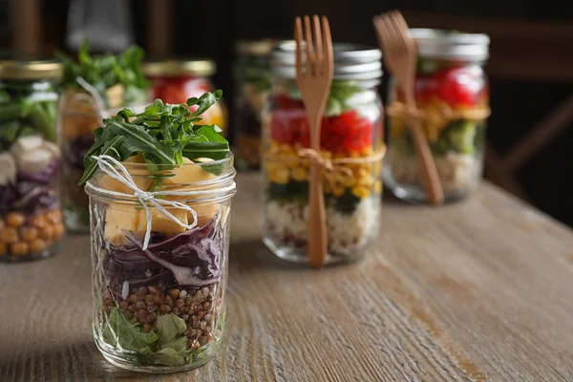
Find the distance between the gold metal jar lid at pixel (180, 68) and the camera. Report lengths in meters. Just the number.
1.04

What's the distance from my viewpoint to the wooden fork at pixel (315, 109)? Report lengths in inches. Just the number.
33

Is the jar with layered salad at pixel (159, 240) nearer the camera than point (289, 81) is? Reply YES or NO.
YES.

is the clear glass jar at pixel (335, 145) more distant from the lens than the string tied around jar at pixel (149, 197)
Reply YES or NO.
YES.

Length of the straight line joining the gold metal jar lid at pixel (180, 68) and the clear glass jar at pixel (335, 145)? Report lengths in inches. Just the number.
10

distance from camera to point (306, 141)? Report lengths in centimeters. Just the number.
85

